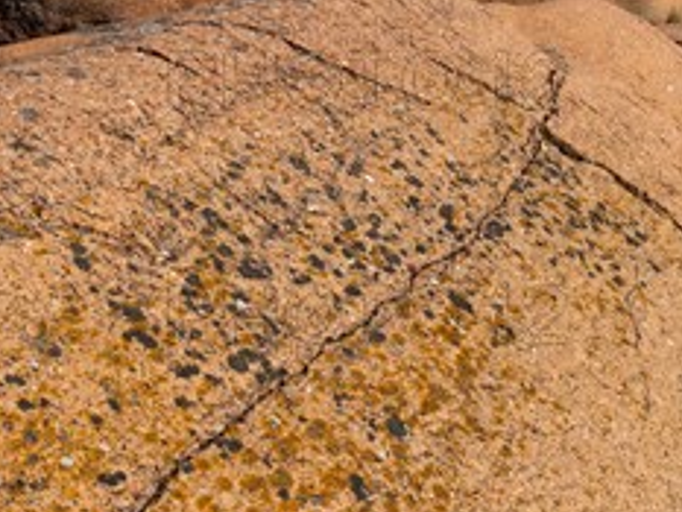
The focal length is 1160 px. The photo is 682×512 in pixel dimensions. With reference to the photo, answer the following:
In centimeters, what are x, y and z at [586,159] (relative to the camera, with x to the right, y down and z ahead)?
(122, -48, 566)

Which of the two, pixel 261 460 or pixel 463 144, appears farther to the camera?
pixel 463 144

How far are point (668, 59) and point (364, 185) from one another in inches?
155

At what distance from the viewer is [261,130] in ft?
15.5

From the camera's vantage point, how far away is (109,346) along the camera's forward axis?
369 centimetres

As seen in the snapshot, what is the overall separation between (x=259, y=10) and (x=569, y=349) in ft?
7.29

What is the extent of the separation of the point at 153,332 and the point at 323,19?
91.9 inches

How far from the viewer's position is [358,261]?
444 cm

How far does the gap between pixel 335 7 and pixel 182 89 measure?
1.31 m

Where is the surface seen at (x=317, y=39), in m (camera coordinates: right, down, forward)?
(-0.11, -1.02, 5.43)

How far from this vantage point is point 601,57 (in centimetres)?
709

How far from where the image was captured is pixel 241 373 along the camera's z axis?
3.84 m

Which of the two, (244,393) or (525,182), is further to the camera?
(525,182)

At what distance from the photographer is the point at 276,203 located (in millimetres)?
4453

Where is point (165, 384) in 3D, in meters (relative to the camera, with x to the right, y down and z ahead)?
(-0.53, 0.39, 3.68)

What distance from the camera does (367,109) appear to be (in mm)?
5144

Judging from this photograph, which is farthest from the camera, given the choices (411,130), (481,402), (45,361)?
(411,130)

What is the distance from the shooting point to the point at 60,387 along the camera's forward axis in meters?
3.53

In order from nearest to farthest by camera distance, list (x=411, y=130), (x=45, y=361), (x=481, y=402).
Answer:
(x=45, y=361), (x=481, y=402), (x=411, y=130)

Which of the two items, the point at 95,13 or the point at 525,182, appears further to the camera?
the point at 95,13

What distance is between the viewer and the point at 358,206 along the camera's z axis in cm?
466

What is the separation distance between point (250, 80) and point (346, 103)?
0.45 meters

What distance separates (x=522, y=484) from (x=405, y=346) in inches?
25.1
